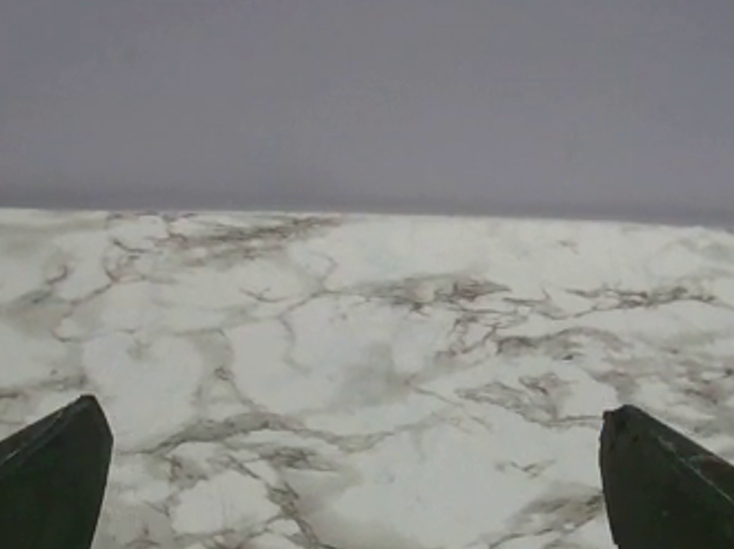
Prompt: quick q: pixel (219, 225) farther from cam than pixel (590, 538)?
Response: Yep.

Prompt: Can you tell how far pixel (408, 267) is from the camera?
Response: 0.622 meters.

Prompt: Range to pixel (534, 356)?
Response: 0.561 meters.

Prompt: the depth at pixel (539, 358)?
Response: 0.559 meters.

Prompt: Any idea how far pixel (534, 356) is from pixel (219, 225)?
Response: 0.257 meters.

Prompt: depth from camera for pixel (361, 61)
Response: 0.588 meters.

